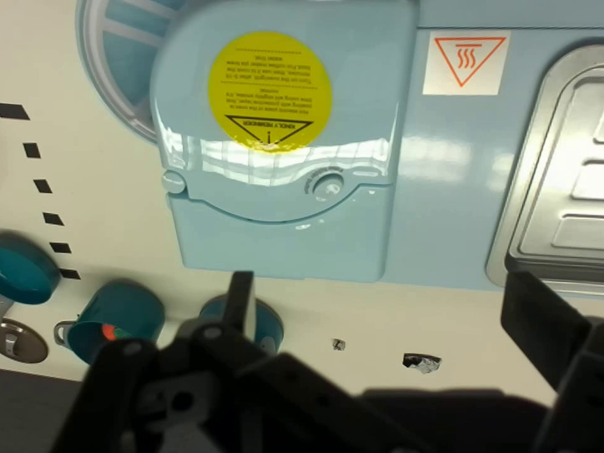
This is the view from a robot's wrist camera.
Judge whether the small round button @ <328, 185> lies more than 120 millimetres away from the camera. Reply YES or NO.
YES
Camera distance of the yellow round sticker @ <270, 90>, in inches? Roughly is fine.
9 inches.
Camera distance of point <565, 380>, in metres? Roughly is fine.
About 0.09 metres.
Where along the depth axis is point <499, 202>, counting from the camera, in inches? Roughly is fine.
The depth is 10 inches.
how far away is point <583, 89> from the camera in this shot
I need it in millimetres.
Somewhere near 224 millimetres.
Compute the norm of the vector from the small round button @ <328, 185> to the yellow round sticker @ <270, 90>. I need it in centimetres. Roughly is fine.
Estimated: 6 centimetres.
